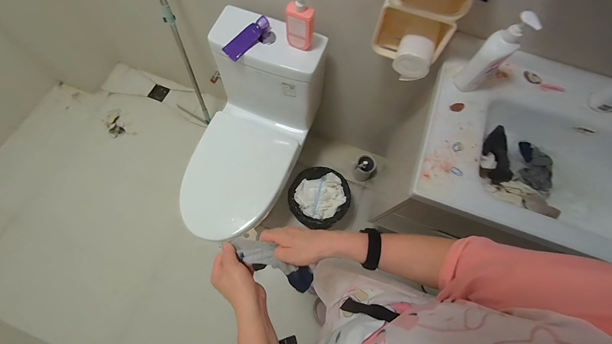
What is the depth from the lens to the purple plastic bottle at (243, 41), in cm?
79.5
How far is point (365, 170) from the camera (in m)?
1.33
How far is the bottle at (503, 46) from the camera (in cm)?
59.0
